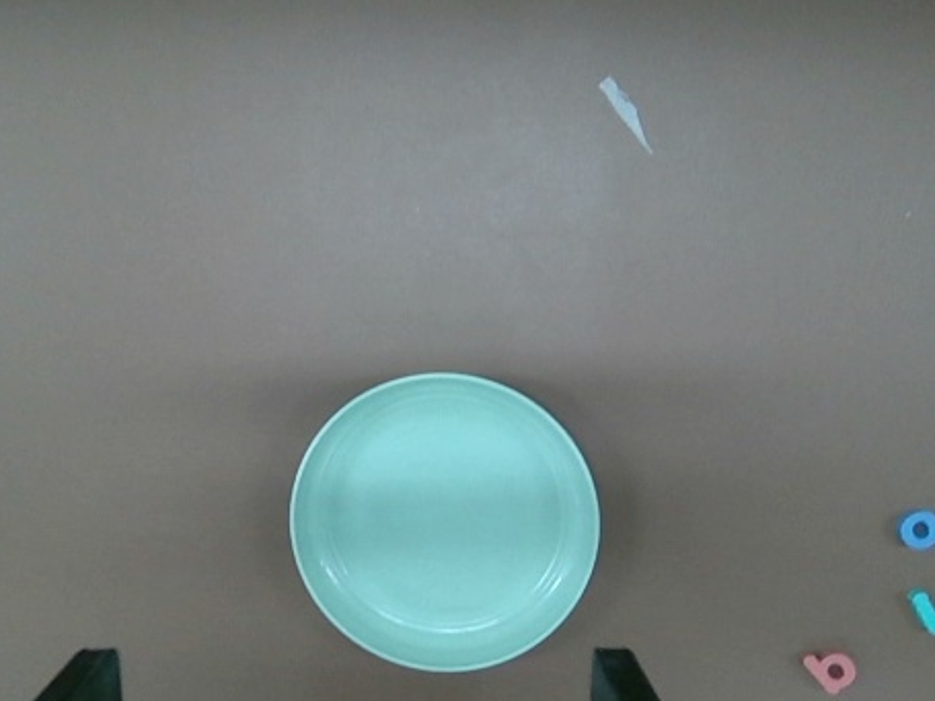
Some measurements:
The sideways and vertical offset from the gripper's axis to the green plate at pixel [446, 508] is 3.5 cm right and 6.6 cm down.
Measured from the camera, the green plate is 53.2 cm away.
